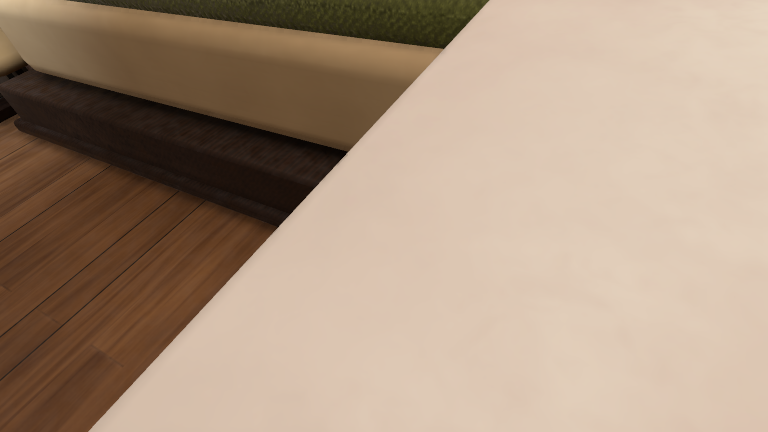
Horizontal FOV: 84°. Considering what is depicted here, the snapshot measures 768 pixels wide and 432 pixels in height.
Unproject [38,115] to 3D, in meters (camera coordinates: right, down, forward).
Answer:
(-1.409, -0.410, 1.747)

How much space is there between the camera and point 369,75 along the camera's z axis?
916 mm

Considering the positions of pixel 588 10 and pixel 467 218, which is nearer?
pixel 467 218

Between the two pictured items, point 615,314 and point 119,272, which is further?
point 119,272

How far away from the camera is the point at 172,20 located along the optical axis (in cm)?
115.1

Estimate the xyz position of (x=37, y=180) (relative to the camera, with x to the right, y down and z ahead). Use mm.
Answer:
(-1327, -136, 1641)

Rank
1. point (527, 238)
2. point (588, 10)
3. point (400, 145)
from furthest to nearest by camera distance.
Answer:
point (588, 10) → point (400, 145) → point (527, 238)

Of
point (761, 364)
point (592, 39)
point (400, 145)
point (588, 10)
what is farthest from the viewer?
point (588, 10)

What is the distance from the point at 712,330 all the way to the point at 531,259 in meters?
0.081

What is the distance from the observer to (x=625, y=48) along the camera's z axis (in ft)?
1.226

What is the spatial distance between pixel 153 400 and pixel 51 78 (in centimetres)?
212.1

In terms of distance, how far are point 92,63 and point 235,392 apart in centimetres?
167.4

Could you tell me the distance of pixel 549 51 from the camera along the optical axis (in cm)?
38.4

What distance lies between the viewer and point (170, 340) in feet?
3.532

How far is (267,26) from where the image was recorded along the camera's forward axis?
101.9 cm

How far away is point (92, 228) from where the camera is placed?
55.51 inches

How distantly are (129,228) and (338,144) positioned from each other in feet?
2.595

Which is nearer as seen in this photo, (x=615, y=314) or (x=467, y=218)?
(x=615, y=314)

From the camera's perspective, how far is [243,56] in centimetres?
106.7

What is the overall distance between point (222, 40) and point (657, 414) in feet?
3.826

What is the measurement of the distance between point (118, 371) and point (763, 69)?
126.2 cm

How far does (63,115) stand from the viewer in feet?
5.309

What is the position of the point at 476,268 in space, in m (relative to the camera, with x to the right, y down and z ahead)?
(0.048, 0.027, 0.224)
